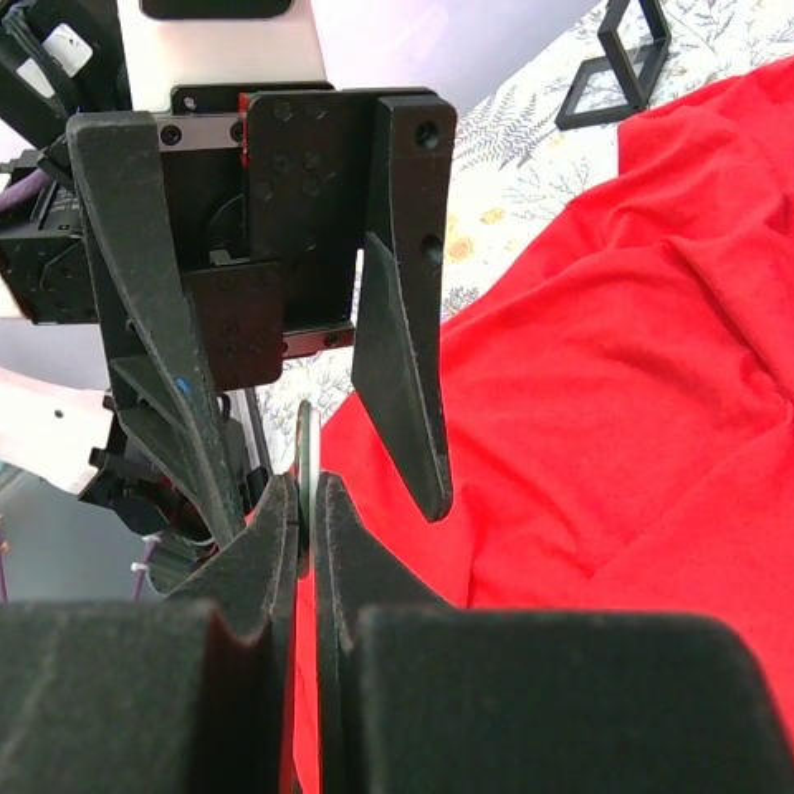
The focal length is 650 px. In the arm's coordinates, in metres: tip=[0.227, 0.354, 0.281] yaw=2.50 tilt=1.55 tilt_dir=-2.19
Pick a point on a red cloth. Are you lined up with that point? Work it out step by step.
Red cloth: pixel (644, 381)
Spot straight below the gripper: (641, 710)
Gap right in the picture ~ 0.055 m
Gap up in the picture ~ 0.173 m
Picture right, in the arm's axes = (cos(yaw), sin(yaw)) = (cos(2.50), sin(2.50)) = (-0.801, 0.598)
Picture up, in the arm's axes = (-sin(yaw), cos(yaw)) = (-0.598, -0.801)
Move = gap right * picture right + gap up * picture up = 0.055 * (-0.801, 0.598) + 0.173 * (-0.598, -0.801) = (-0.148, -0.106) m
New position = tip + move = (0.227, 0.354) + (-0.148, -0.106) = (0.079, 0.248) m
Distance to move = sqrt((-0.148)**2 + (-0.106)**2) = 0.182 m
Lined up (within 0.02 m)? 0.182 >= 0.02, so no
